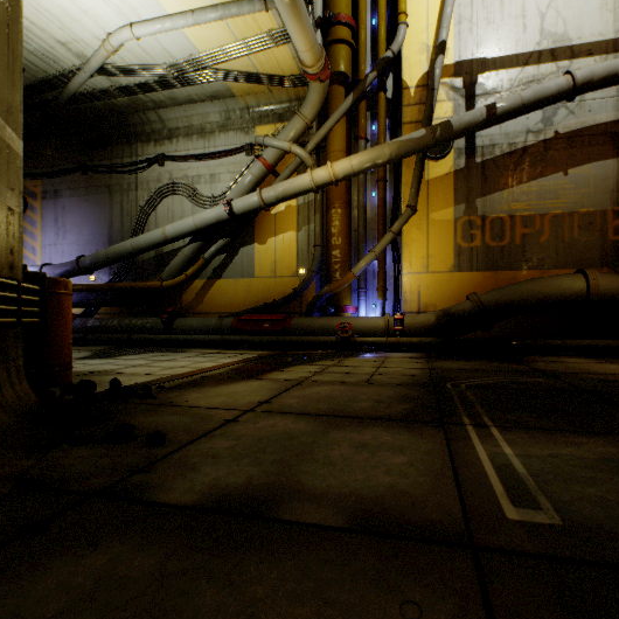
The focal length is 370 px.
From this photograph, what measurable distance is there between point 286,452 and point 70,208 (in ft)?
47.1

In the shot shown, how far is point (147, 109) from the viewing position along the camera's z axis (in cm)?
1182

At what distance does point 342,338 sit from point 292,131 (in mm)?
5823

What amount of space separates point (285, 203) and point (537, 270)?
697 centimetres

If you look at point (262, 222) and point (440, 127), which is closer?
point (440, 127)

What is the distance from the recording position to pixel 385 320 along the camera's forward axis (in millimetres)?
8824

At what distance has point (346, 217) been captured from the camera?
1032 cm

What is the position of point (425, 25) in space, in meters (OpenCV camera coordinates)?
(3.11, -7.55, 10.00)

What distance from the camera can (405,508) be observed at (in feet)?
4.70

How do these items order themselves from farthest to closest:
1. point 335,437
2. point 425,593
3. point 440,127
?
point 440,127 > point 335,437 > point 425,593

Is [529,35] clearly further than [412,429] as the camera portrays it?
Yes

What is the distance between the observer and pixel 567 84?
794 centimetres

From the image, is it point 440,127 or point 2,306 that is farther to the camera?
point 440,127

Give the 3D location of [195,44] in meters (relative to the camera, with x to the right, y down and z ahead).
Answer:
(-2.64, -6.18, 9.03)

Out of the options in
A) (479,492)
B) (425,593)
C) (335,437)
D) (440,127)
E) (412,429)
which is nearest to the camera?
(425,593)

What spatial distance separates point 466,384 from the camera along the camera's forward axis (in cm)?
412

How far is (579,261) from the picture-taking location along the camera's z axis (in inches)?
347

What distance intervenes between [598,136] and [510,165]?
78.5 inches

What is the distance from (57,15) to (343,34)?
6.76 m

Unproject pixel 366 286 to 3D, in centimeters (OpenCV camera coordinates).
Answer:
(161, -63, 1043)

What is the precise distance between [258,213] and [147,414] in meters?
8.74

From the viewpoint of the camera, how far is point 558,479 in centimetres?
166

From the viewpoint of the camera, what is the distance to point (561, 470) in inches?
69.6
